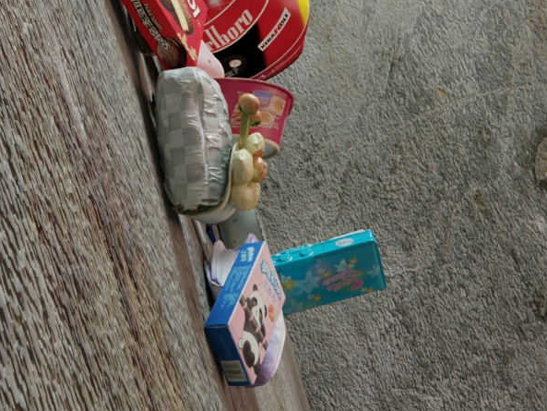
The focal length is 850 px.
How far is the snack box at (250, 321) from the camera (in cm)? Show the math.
Opposite edges: (249, 239), (248, 386)
Actual size ≈ 16.9 cm
Size in the image = √((249 − 248)² + (386 − 239)²) = 147 px
Distance = focal length × actual size / size in the image = 850 × 16.9 / 147 = 97.7 cm
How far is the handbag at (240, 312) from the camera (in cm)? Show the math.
Opposite edges: (249, 238), (248, 386)
Actual size ≈ 18.9 cm
Size in the image = √((249 − 248)² + (386 − 238)²) = 148 px
Distance = focal length × actual size / size in the image = 850 × 18.9 / 148 = 108.5 cm
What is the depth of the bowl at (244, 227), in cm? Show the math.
Opposite edges: (219, 235), (262, 223)
Actual size ≈ 7.8 cm
Size in the image = √((262 − 219)² + (235 − 223)²) = 45 px
Distance = focal length × actual size / size in the image = 850 × 7.8 / 45 = 147.3 cm
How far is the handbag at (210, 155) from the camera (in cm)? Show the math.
Opposite edges: (202, 70), (202, 222)
Actual size ≈ 16.8 cm
Size in the image = 222 − 70 = 152 px
Distance = focal length × actual size / size in the image = 850 × 16.8 / 152 = 93.9 cm
